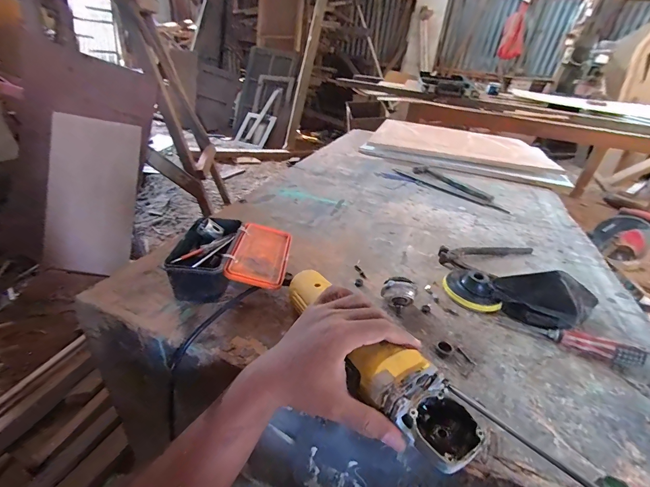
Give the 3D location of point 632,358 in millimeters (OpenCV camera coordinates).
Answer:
(390, 147, 400)

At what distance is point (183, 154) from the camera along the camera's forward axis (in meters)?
1.643

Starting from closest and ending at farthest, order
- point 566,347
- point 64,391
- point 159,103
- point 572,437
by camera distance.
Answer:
1. point 572,437
2. point 566,347
3. point 64,391
4. point 159,103

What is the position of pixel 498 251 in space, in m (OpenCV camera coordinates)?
(0.345, 0.015, 0.627)

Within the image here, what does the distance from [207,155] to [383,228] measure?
5.056 ft

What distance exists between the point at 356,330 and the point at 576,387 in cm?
29.2

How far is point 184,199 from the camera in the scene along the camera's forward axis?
2412 millimetres

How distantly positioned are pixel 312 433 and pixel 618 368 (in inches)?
15.81

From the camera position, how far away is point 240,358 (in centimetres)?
37.0

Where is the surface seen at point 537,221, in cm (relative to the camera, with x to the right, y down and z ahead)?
(54.0, -5.6, 79.9)

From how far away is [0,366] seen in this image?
1147 mm

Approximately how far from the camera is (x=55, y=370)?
1.042 meters

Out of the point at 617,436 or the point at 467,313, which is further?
the point at 467,313

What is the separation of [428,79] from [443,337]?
8.498 ft

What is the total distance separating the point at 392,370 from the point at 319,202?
53.9cm

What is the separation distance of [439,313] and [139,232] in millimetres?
2118

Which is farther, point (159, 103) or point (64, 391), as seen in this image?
point (159, 103)

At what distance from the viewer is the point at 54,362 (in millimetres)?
1046

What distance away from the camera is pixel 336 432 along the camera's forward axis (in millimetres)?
349

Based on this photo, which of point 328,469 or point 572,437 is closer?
point 572,437

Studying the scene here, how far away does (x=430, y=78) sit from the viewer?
8.169ft

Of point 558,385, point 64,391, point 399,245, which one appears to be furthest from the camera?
point 64,391

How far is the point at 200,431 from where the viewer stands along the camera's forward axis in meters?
0.314
